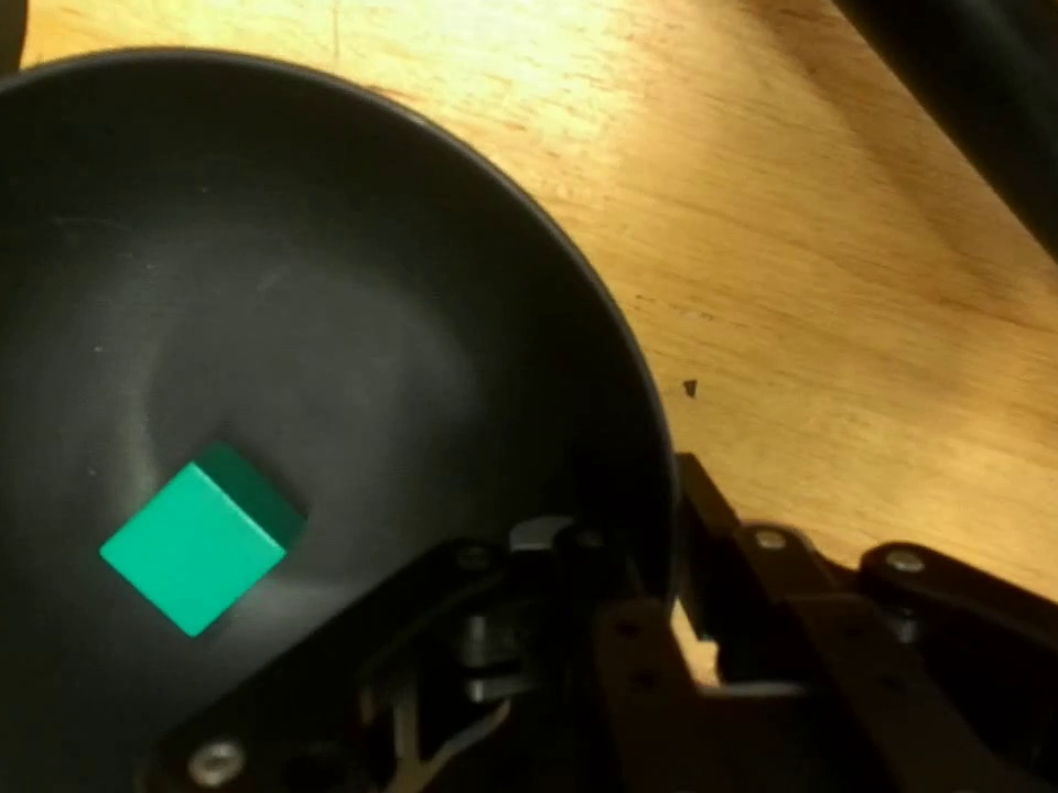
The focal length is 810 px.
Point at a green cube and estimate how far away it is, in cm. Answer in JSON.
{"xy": [192, 545], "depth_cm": 18.4}
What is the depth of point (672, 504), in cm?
14.5
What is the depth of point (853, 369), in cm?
20.1
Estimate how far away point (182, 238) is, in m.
0.17
